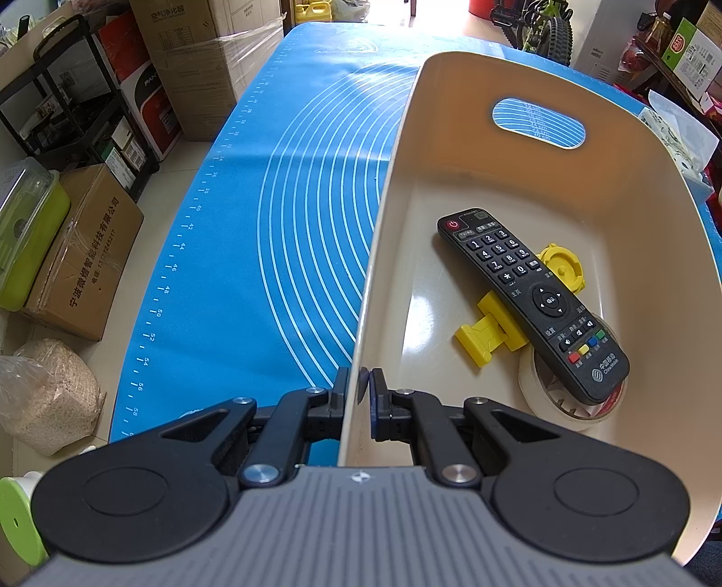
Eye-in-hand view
Need depth of the spot at (233, 141) from the camera. I need it in millimeters. Leave out the unit.
306
Tell me if the spot at (166, 300) is beyond 100 mm from the camera.
Yes.
Between the spot at (219, 126) and the spot at (225, 155), which is nearer the lens?
spot at (225, 155)
Give me the range from the camera to the spot at (312, 62). I need it in millimeters. Leave out the unit.
368
